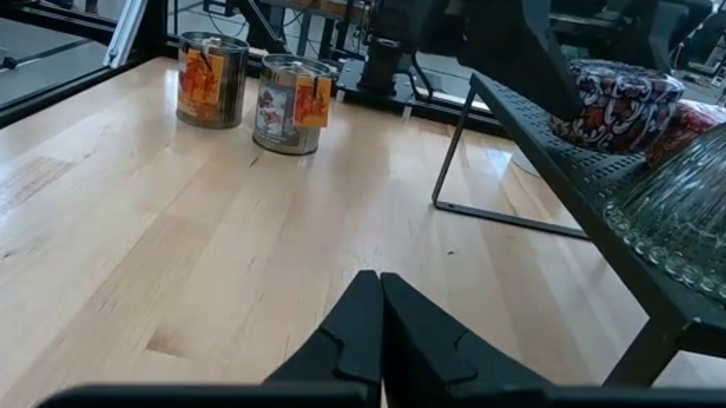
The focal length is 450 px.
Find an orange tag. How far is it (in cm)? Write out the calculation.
Location: (311, 87)
Endpoints: (310, 125), (314, 77)
Apparent span = √((314 - 310)² + (125 - 77)²) = 48 px
Physical span ≈ 4.9 cm
Depth = focal length · physical span / apparent span = 450 · 4.9 / 48 = 45.9 cm
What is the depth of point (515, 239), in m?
0.44
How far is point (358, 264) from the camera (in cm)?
35.4
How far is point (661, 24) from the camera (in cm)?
27.5
